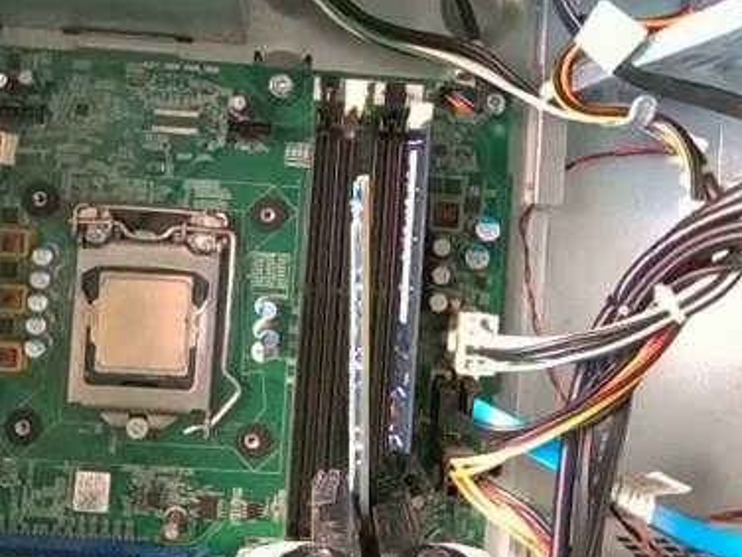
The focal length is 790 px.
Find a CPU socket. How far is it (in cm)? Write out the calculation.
Location: (154, 267)
Edges: (151, 427), (158, 208)
Span in pixels = sqrt((158 - 151)^2 + (427 - 208)^2) = 219 px
Actual span ≈ 7.2 cm
Distance from the camera = focal length * actual span / span in pixels = 790 * 7.2 / 219 = 26.0 cm
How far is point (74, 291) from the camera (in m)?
0.26
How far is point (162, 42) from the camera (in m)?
0.27
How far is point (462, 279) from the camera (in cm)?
26.1
